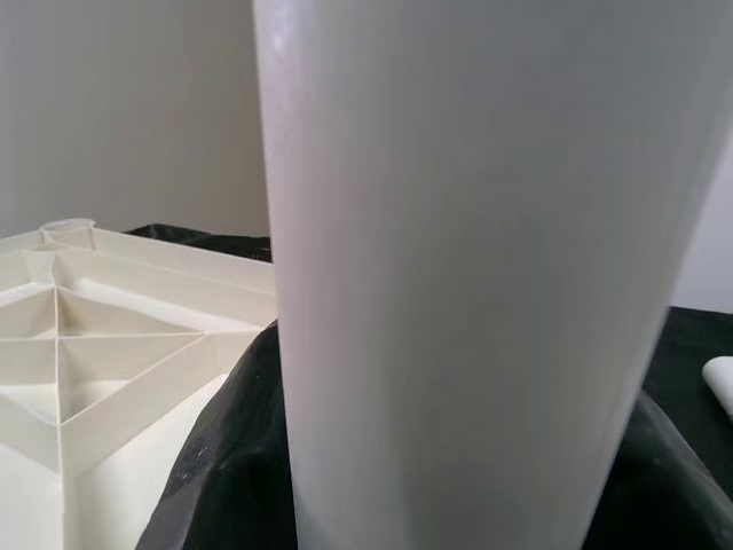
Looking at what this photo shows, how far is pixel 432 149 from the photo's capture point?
0.141ft

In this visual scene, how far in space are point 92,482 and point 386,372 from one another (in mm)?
213

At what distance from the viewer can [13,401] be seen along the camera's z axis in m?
0.225

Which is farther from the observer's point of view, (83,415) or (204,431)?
(83,415)

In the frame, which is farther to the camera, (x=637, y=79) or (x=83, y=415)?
(x=83, y=415)

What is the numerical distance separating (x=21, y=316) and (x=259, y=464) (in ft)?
1.107

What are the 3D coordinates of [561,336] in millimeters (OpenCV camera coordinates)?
(22, 8, 51)

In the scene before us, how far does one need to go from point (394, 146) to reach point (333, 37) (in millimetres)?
12

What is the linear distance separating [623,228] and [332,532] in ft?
0.166

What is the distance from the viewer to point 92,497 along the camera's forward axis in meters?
0.195

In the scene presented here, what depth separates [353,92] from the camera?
0.145 feet

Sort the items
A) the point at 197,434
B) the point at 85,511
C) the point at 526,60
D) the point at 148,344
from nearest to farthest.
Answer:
1. the point at 526,60
2. the point at 197,434
3. the point at 85,511
4. the point at 148,344

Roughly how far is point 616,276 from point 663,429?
0.094 ft

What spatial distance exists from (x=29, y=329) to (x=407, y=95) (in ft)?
1.147

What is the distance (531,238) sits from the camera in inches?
1.82

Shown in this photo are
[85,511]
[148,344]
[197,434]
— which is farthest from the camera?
[148,344]

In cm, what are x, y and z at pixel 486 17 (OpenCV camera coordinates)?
(1.0, -2.1, 3.9)

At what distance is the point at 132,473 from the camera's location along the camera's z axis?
8.24 inches

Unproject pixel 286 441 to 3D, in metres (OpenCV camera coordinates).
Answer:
(-0.010, 0.023, 0.060)

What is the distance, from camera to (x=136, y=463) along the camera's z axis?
0.706ft

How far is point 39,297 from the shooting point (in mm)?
333

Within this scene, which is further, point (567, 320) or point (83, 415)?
point (83, 415)

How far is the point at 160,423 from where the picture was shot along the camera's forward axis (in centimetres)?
24.1
